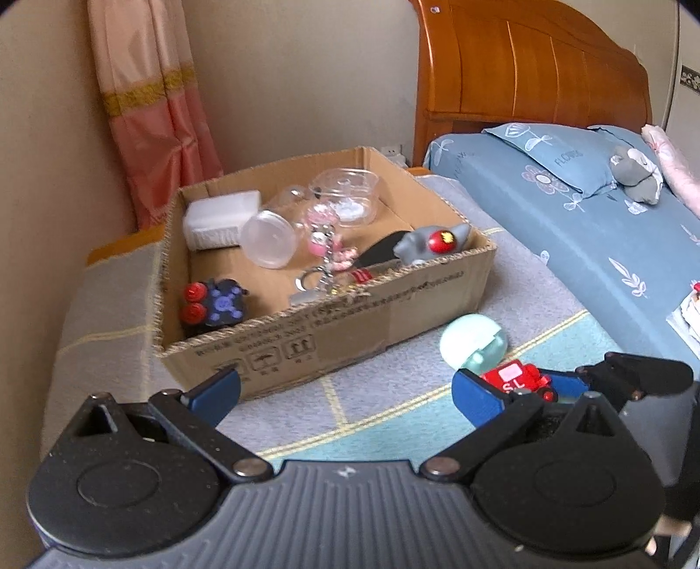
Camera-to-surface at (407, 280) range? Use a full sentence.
The surface at (407, 280) is at a depth of 8.3 inches.
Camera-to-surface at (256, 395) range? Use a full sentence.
The surface at (256, 395) is at a depth of 9.0 inches.
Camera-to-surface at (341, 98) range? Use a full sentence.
The surface at (341, 98) is at a depth of 37.8 inches.
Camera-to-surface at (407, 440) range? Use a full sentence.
The surface at (407, 440) is at a depth of 8.1 inches.
